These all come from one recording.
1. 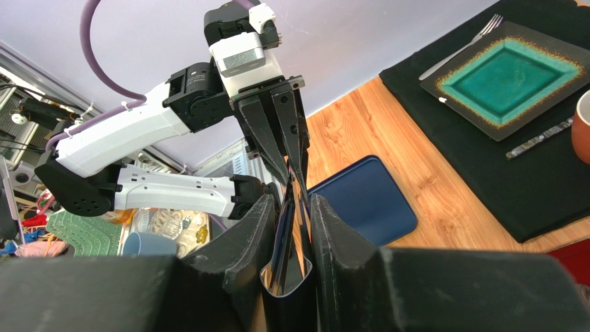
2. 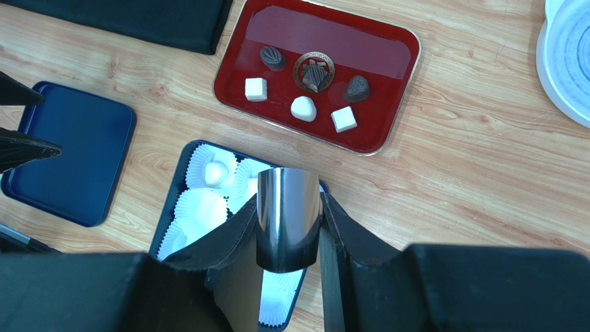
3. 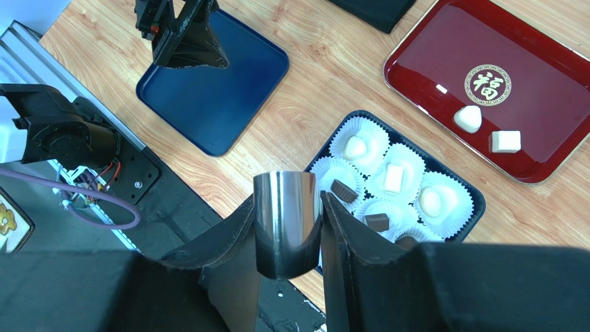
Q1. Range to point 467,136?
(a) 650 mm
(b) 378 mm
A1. (b) 378 mm

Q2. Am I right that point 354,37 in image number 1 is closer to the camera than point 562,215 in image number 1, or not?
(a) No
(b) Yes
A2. (a) No

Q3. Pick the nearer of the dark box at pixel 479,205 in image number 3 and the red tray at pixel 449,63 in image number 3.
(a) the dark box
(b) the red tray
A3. (a) the dark box

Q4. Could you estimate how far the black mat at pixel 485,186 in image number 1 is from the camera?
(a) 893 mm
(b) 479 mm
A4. (b) 479 mm

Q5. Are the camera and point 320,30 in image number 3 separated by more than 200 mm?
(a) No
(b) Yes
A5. (b) Yes

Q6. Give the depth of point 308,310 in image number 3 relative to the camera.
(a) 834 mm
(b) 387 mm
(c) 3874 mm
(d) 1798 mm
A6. (b) 387 mm

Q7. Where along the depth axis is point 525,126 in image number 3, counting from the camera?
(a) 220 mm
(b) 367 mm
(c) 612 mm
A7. (b) 367 mm

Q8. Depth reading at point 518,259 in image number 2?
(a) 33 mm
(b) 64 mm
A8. (a) 33 mm

